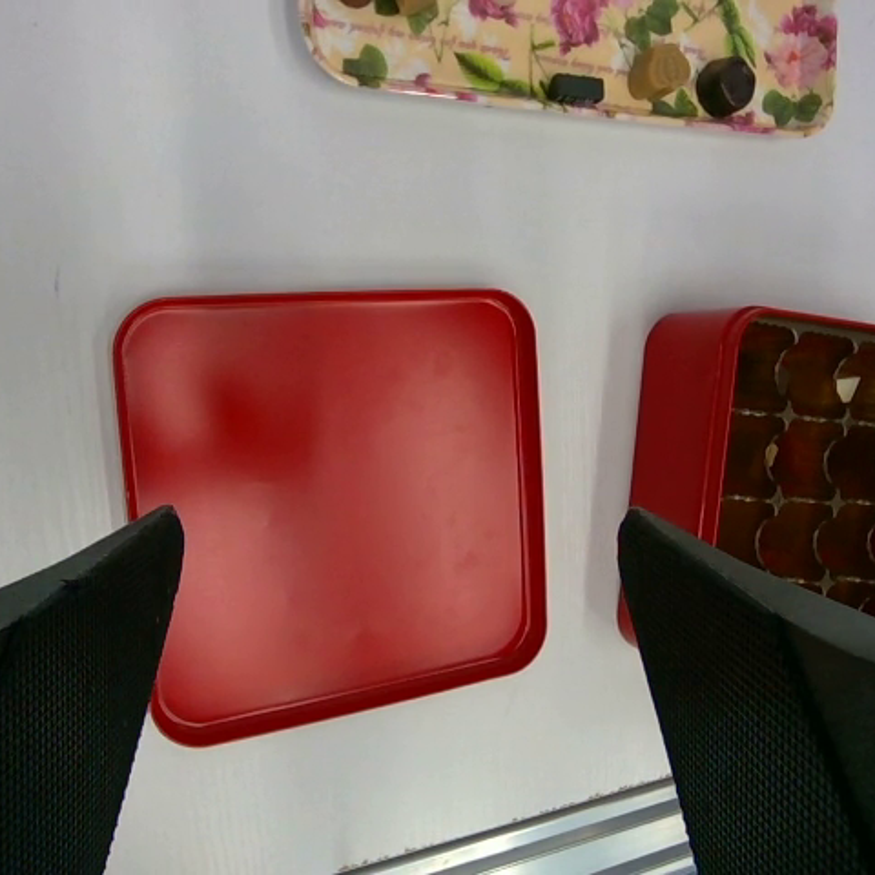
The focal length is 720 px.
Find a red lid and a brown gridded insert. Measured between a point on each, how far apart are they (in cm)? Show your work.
Red lid: at (338, 445), depth ≈ 31.6 cm
Brown gridded insert: at (837, 469), depth ≈ 37.1 cm
Offset in the image plane ≈ 25.5 cm
Depth offset = 37.1 - 31.6 = 5.5 cm
Straight-line distance = √(offset in the image plane² + depth offset²) = √(25.5² + 5.5²) = 26.1 cm
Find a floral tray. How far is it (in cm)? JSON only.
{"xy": [463, 50], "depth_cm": 31.8}
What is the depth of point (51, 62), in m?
0.263
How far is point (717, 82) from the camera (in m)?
0.358
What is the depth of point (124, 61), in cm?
27.1
